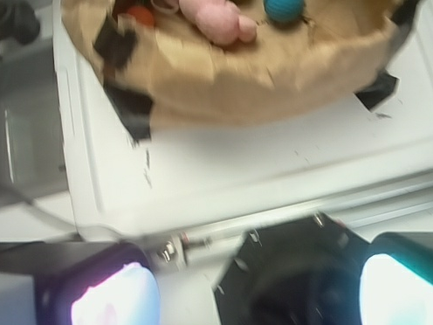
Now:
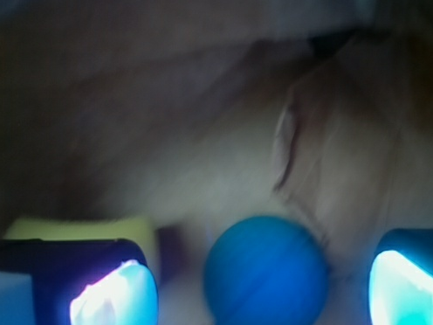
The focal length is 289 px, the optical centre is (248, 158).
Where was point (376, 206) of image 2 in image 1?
[326, 5]
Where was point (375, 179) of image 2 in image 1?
out of view
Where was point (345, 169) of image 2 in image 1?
out of view
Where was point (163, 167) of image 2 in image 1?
out of view
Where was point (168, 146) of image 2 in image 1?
out of view
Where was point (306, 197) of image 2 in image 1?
out of view
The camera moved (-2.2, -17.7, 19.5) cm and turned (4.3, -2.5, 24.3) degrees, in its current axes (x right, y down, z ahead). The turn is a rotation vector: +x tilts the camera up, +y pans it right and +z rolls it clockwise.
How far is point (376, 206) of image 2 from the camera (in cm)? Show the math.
In image 1: (326, 5)
Lens distortion: small
With the camera's turn undone = (326, 5) rotated by (-4.3, 2.5, -24.3) degrees = (272, 10)
Shift in y = 10 - 206 = -196 px
Pixels from centre = 10 - 158 = -148 px
Depth = (focal length * move down - pixels from centre * move ahead) / shift = (289 * (-17.7) - (-148) * 19.5) / (-196) = (-5115.3 - (-2886)) / (-196) = -2229.3 / (-196) = 11.4 cm
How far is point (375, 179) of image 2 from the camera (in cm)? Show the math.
In image 1: out of view, so can't triangulate
Estimated depth ≈ 10.7 cm
